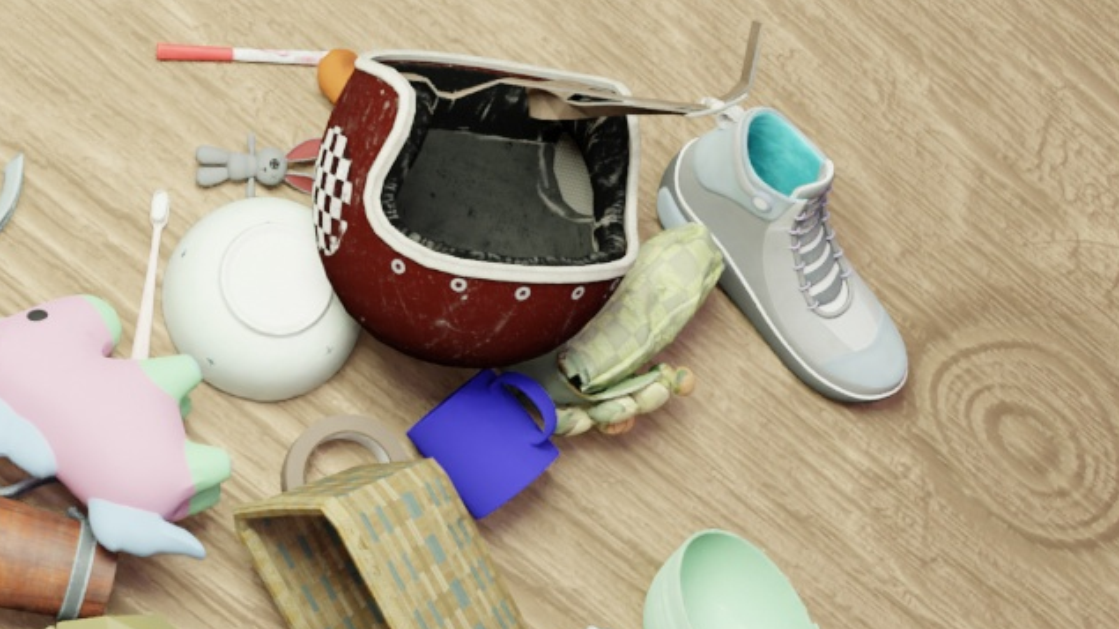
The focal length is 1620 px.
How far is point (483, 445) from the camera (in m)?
1.146
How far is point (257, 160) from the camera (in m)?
1.203
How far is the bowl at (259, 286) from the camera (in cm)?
118.6
